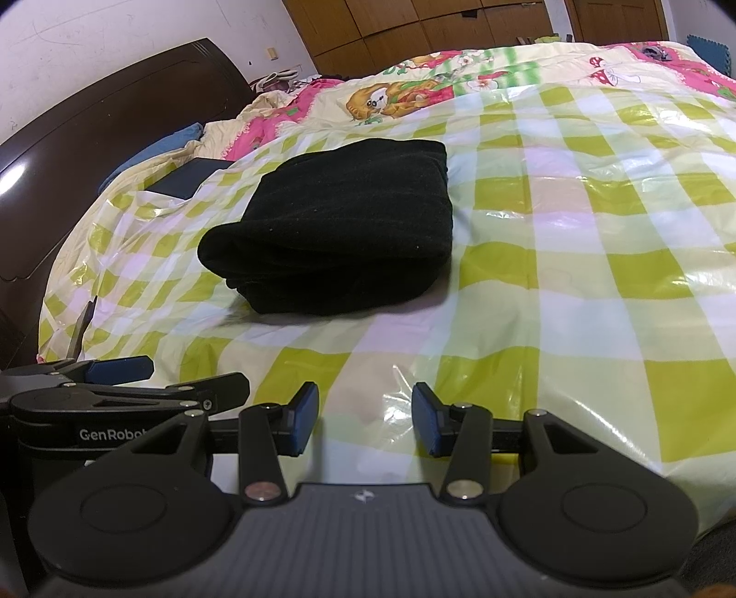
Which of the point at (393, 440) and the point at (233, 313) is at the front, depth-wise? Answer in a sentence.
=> Comparing how far the point at (393, 440) and the point at (233, 313) are from the camera, the nearer is the point at (393, 440).
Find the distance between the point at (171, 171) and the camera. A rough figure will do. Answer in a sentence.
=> Looking through the camera, the point at (171, 171) is about 781 mm away.
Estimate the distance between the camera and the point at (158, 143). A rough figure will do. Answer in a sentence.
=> Relative to the camera, the point at (158, 143) sits at a depth of 829 mm.
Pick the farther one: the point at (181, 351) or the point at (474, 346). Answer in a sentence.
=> Checking the point at (181, 351) against the point at (474, 346), the farther from the camera turns out to be the point at (181, 351).
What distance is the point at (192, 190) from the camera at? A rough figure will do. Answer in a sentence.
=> The camera sees the point at (192, 190) at a depth of 728 mm.
